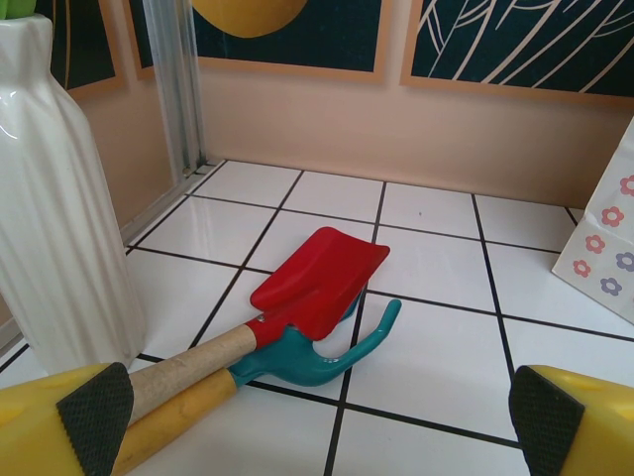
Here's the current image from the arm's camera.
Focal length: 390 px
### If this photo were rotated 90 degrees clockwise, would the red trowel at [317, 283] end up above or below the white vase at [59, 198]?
below

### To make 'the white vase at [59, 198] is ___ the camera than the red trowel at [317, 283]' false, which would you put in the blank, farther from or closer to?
farther from

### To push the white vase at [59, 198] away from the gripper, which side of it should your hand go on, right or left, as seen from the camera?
right

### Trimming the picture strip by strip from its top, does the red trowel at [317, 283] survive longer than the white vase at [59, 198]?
yes

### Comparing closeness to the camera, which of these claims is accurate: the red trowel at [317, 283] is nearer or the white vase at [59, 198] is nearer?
the white vase is nearer

